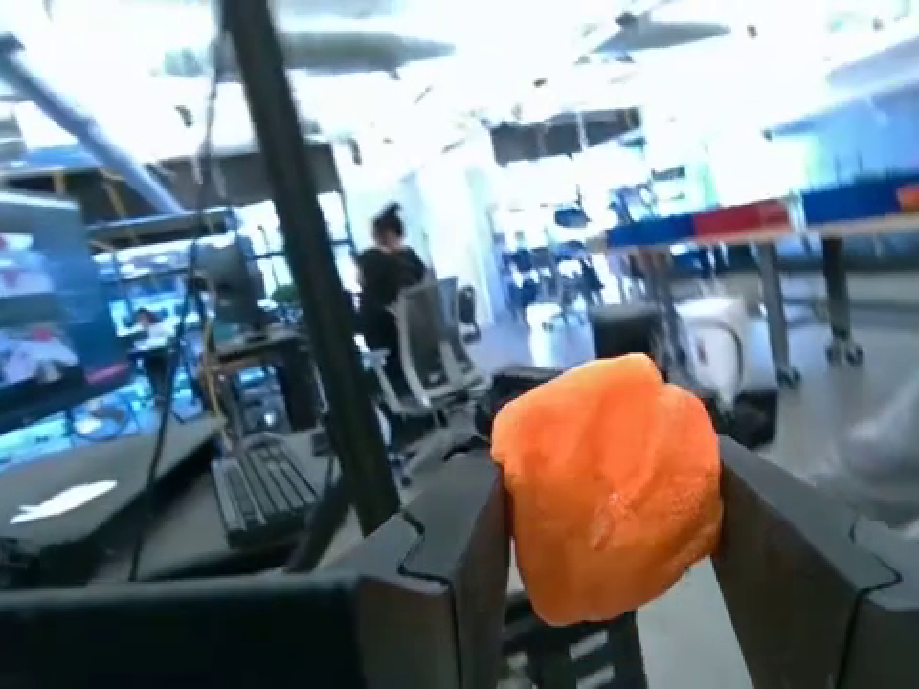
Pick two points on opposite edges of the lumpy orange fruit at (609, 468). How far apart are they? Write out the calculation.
True size ≈ 3.8 cm
Edge pixels: (584, 365), (642, 605)
Size in the image = √((642 - 584)² + (605 - 365)²) = 247 px
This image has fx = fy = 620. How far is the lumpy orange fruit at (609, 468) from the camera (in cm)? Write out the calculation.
Depth = focal length · true size / size in the image = 620 · 3.8 / 247 = 9.5 cm
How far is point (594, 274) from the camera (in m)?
5.125
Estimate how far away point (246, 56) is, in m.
0.483
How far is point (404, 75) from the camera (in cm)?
442.2
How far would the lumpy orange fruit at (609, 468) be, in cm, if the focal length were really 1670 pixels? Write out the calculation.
Depth = focal length · true size / size in the image = 1670 · 3.8 / 247 = 25.7 cm
